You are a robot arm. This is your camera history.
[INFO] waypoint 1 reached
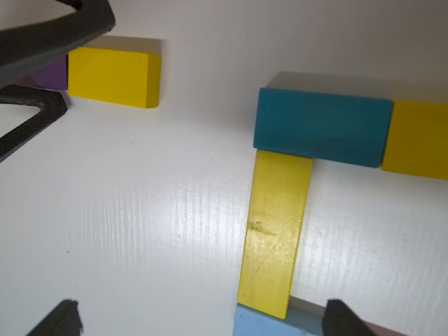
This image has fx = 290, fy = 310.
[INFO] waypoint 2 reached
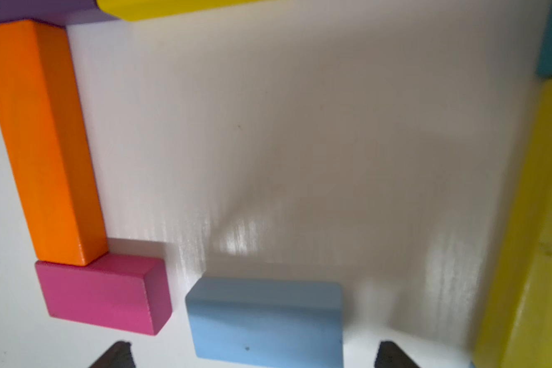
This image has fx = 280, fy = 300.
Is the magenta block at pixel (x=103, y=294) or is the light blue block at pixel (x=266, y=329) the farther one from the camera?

The magenta block

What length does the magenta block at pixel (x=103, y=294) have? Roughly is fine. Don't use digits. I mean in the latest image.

Six centimetres

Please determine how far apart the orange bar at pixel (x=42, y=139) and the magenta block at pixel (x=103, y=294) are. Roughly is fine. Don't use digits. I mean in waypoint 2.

Seven centimetres

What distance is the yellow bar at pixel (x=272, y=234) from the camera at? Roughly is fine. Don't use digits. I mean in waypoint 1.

Sixteen centimetres

